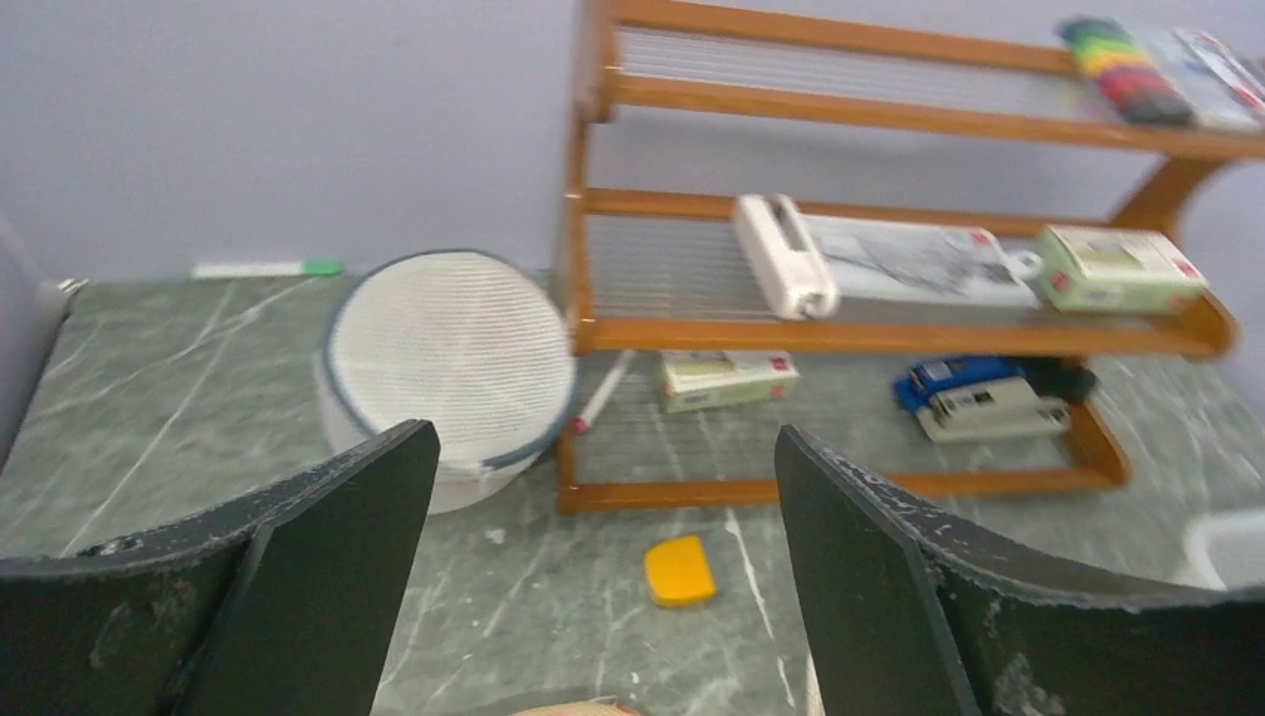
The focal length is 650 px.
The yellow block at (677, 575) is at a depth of 0.44 meters.
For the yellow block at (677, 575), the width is 0.04 meters.
